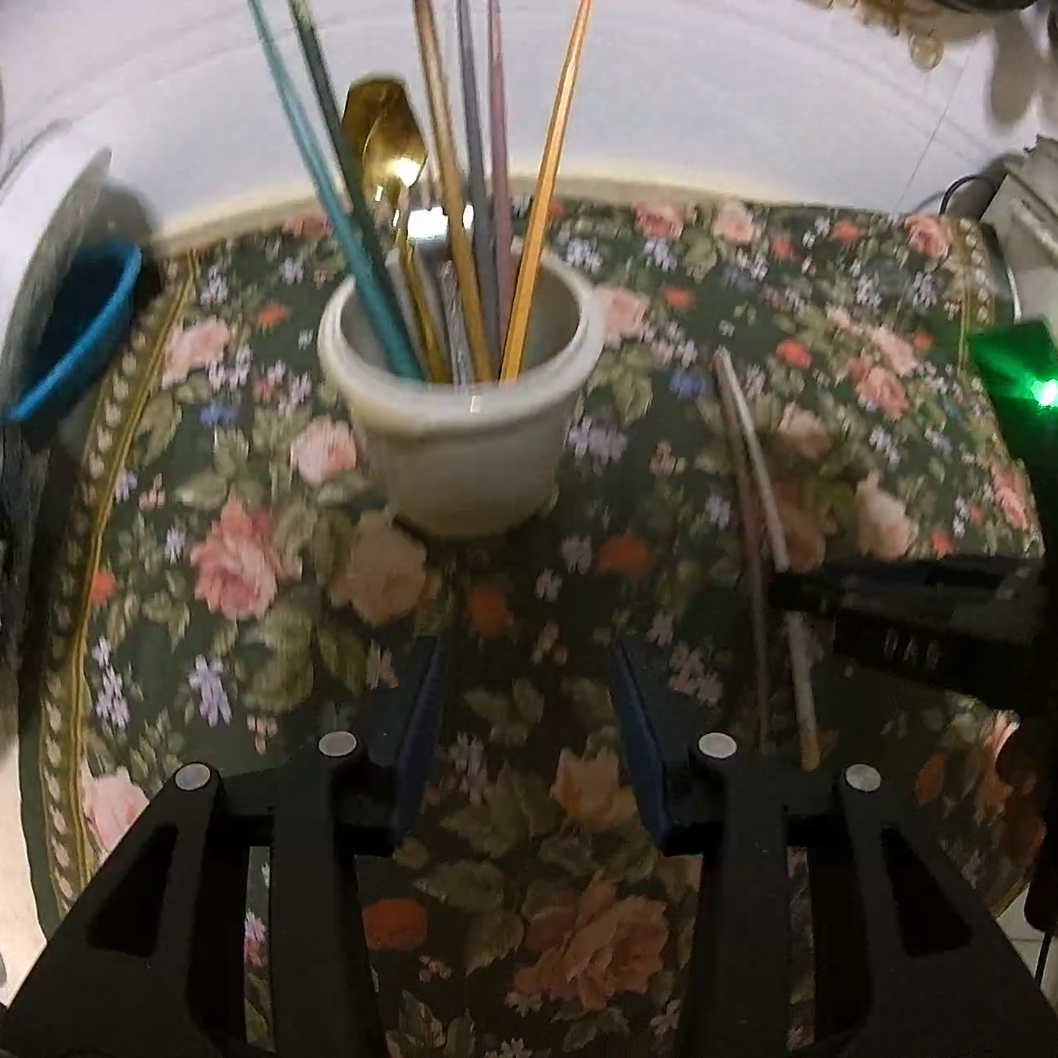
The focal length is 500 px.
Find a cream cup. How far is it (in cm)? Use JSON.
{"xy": [464, 440], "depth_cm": 14.4}
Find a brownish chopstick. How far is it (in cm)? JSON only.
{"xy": [745, 505], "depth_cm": 23.4}
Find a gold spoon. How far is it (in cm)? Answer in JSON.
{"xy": [391, 147], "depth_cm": 13.5}
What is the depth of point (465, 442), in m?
0.14
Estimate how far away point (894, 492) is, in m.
0.24
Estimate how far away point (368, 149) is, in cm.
13.3
